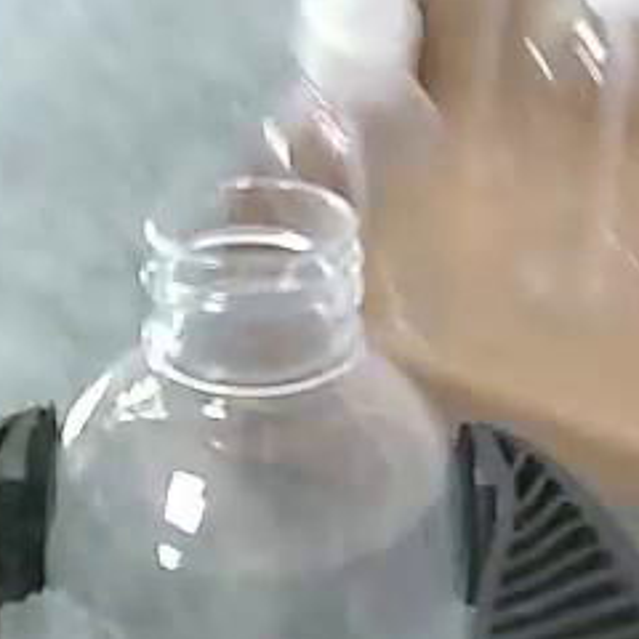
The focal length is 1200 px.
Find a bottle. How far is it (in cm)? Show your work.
Pixel: (254, 552)
Edge pixels: (54, 512), (453, 512)
Apparent size = 453 − 54 = 399 px
Real size ≈ 4.1 cm
Distance from the camera = focal length × real size ÷ apparent size = 1200 × 4.1 ÷ 399 = 12.3 cm
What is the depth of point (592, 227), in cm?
36.1
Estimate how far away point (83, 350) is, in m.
0.341
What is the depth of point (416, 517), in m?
0.119
